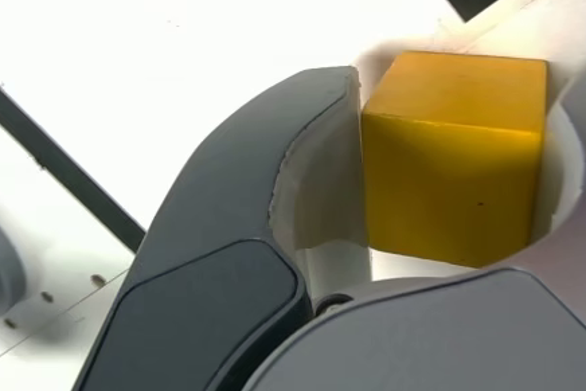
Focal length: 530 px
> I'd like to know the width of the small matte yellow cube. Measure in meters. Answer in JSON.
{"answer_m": 0.039}
